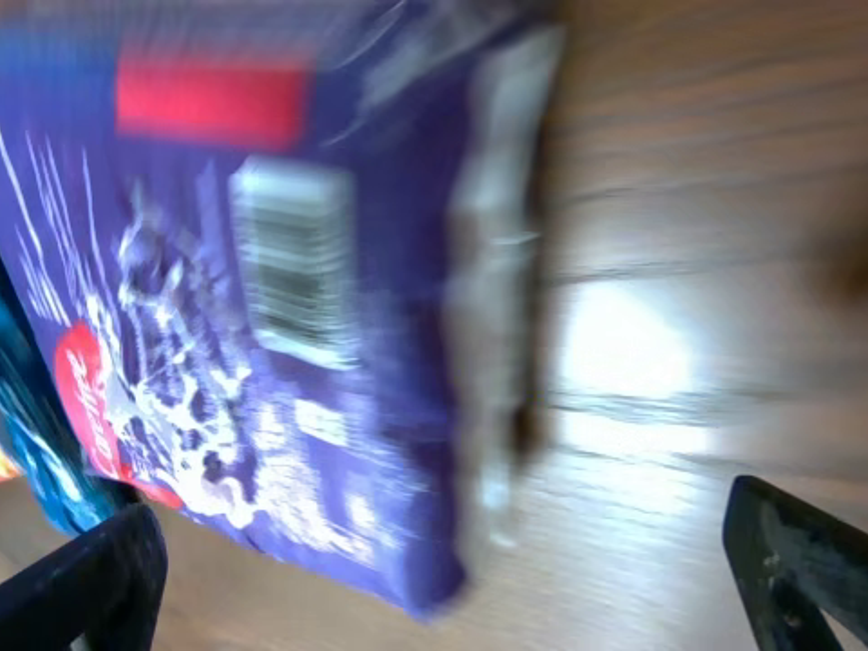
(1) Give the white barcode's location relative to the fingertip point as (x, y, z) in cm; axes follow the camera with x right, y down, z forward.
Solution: -2.1, -4.6, 0.3
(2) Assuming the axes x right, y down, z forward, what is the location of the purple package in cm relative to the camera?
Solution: -4.1, 0.1, 11.4
